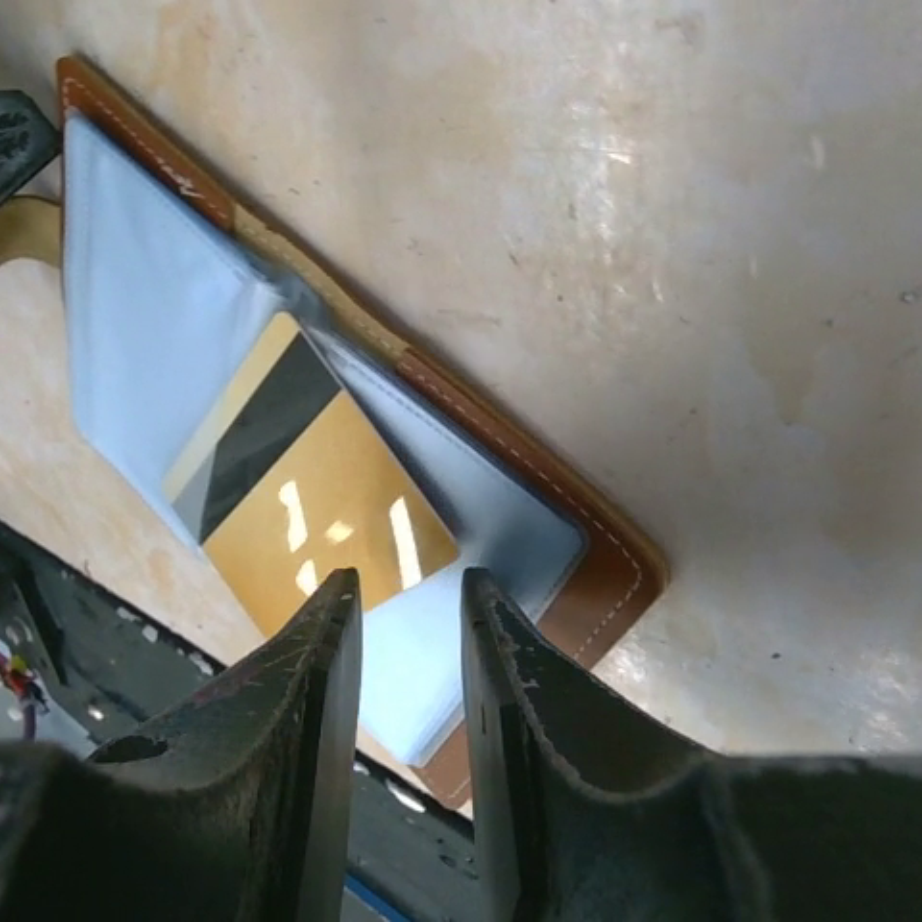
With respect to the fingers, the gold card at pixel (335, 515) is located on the left.
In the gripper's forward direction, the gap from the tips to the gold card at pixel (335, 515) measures 0.7 in.
